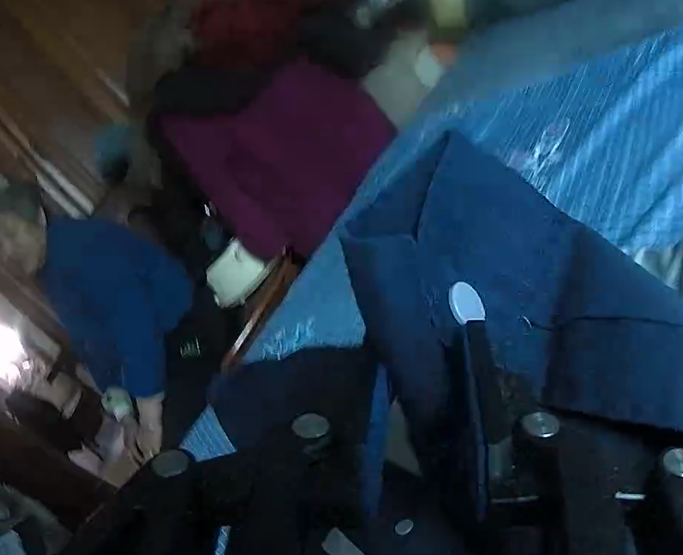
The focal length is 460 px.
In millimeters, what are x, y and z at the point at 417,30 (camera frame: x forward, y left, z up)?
(1316, -224, 788)

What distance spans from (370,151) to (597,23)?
0.747m

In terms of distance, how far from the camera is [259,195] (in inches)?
45.03

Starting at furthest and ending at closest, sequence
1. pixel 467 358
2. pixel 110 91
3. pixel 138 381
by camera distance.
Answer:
1. pixel 110 91
2. pixel 138 381
3. pixel 467 358

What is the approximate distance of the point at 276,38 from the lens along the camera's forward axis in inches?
45.89

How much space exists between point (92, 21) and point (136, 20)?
0.181 m

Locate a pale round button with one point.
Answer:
(467, 302)

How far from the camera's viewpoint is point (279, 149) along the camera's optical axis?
117.2cm

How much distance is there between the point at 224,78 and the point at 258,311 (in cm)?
60.7

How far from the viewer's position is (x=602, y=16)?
685mm

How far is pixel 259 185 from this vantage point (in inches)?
45.08

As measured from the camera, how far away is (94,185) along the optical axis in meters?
1.364

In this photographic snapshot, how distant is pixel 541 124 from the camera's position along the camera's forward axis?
0.621 m

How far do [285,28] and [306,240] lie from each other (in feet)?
2.018

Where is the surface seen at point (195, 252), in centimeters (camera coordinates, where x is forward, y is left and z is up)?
(123.6, 40.5, 6.1)

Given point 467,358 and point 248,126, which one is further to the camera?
point 248,126

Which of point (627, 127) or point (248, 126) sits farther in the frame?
point (248, 126)

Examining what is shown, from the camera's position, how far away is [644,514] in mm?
59
